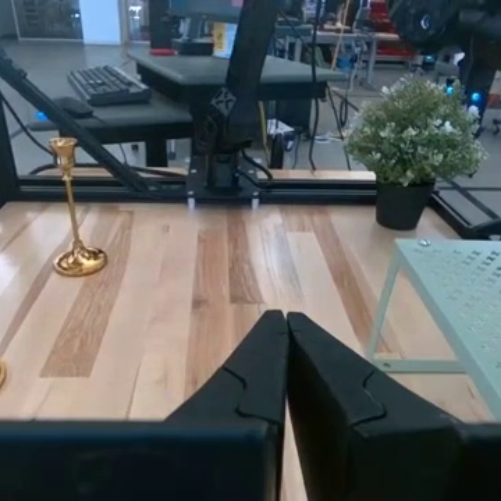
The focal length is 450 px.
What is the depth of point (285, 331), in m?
0.09
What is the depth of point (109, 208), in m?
0.72
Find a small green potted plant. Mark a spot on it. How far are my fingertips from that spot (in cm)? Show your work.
Where the fingertips would meet: pixel (286, 329), depth ≈ 10.9 cm
Small green potted plant: pixel (414, 144), depth ≈ 58.3 cm
Forward = object depth − fingertip depth = 58.3 − 10.9 = 47.4 cm
Right of the fingertips ≈ 21.1 cm
Down from the fingertips ≈ -15.8 cm
Total distance = √(forward² + right² + down²) = √(47.4² + 21.1² + (-15.8)²) = 54.2 cm
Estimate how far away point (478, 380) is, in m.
0.24
